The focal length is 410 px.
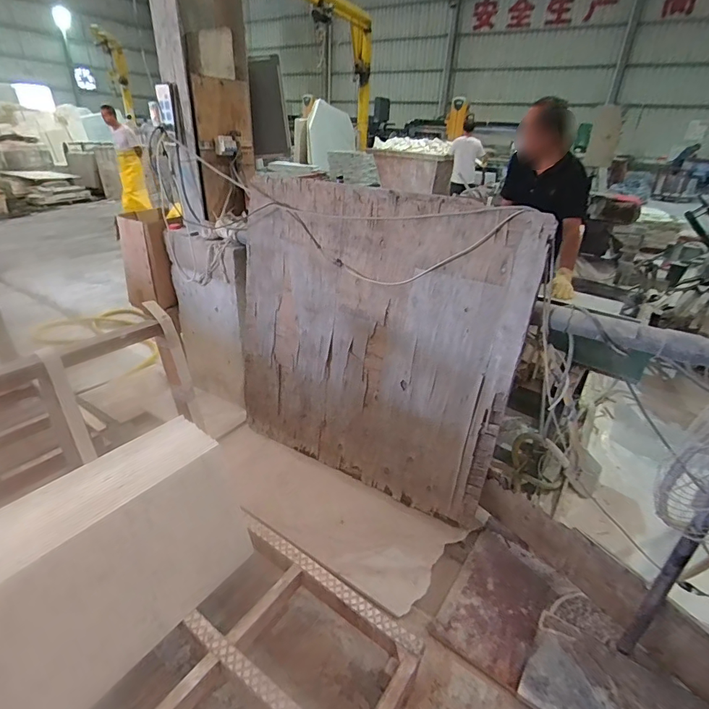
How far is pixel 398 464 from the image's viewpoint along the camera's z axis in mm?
1669

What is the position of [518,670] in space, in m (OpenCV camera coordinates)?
(0.454, 0.876, 1.144)

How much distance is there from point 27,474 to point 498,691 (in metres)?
1.727

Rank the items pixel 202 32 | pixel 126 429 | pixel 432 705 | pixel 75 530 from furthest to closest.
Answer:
1. pixel 126 429
2. pixel 202 32
3. pixel 432 705
4. pixel 75 530

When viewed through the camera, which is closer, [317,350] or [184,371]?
[184,371]

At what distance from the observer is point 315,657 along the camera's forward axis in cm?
120.8

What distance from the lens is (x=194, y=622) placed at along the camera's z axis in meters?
1.118

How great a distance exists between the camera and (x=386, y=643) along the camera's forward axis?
3.682 ft

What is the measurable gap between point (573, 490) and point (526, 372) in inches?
25.02

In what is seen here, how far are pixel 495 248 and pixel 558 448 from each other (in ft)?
2.707

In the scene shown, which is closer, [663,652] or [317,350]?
[663,652]

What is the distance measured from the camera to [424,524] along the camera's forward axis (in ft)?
5.293

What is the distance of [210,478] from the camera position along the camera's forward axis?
1.204m

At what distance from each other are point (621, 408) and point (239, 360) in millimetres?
2214

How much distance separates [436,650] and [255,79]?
234.4 centimetres

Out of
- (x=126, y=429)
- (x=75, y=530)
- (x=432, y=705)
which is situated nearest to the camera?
(x=75, y=530)

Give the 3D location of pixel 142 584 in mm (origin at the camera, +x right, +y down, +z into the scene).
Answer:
(-529, 576, 1030)

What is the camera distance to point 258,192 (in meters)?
1.649

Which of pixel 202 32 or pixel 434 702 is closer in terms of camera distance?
pixel 434 702

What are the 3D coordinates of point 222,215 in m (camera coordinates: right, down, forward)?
(-0.594, -0.623, 1.855)

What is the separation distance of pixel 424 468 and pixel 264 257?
42.07 inches

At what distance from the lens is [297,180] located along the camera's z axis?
1542 millimetres

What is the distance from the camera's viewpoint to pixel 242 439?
5.308 ft
